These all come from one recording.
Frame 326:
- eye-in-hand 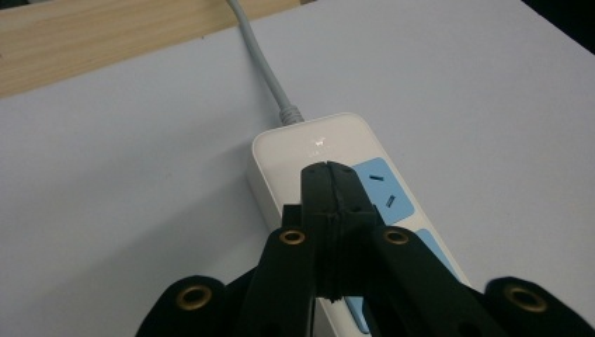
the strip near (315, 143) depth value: 15.6cm
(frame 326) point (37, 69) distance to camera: 19.3cm
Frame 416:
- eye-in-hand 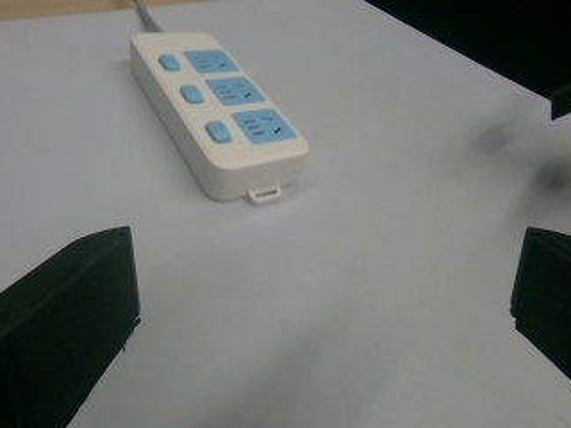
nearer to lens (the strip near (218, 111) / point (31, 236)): Point (31, 236)
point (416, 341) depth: 20.7cm
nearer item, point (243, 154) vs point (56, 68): Point (243, 154)
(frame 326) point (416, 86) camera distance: 24.5cm
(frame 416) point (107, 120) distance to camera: 26.6cm
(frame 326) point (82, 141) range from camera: 15.6cm
